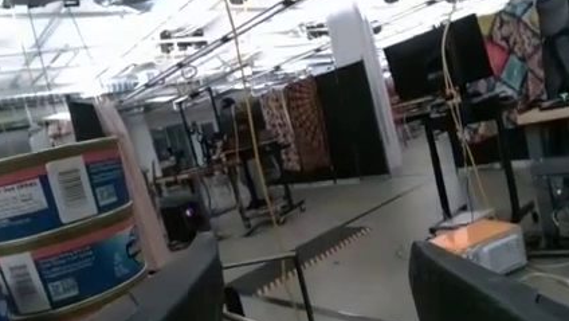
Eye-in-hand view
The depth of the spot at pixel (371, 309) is 2.51 m.
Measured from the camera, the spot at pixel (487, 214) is 3.03 m away.
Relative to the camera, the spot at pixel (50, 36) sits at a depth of 4.86 m.
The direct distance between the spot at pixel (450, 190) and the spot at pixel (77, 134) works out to 3.29 m.
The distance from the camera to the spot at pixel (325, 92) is 6.35 m.
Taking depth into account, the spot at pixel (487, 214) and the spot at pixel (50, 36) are 4.75 m apart.
